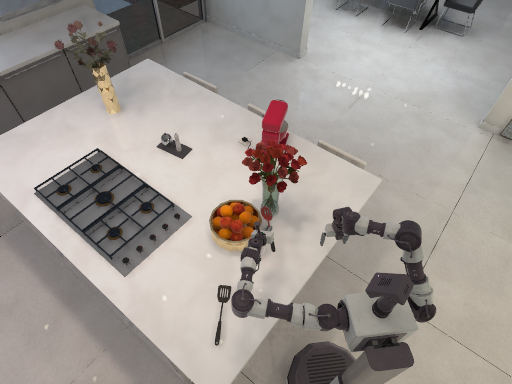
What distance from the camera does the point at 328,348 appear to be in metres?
2.404

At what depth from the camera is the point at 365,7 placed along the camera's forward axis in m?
6.501

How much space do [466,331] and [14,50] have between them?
5.009 m

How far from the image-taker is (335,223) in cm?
152.7

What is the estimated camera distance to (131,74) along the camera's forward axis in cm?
334.0

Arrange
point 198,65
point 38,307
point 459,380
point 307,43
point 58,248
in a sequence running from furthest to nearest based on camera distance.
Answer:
point 307,43 → point 198,65 → point 38,307 → point 459,380 → point 58,248

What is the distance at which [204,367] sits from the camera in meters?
1.717

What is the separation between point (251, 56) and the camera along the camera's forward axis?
5.314 m

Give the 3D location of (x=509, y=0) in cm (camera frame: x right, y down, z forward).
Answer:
(508.4, -384.0, 682.6)

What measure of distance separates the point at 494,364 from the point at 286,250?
1.929 m

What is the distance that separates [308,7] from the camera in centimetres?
476.7

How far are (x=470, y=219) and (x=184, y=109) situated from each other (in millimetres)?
3002

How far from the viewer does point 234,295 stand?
4.705 feet

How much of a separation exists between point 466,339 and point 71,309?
10.473 feet

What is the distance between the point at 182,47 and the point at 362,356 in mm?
5291

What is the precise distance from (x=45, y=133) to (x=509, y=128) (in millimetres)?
4952

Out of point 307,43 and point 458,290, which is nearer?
point 458,290

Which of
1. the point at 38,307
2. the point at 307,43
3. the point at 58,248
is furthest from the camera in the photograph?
the point at 307,43

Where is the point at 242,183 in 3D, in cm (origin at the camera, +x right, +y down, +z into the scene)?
(-9.9, -6.2, 248.5)

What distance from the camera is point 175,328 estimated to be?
183.4 cm

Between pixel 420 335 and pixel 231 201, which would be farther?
pixel 420 335

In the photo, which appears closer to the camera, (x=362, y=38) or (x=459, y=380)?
(x=459, y=380)

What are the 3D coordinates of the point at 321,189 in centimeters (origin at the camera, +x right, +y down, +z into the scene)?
(47.4, -1.8, 246.3)
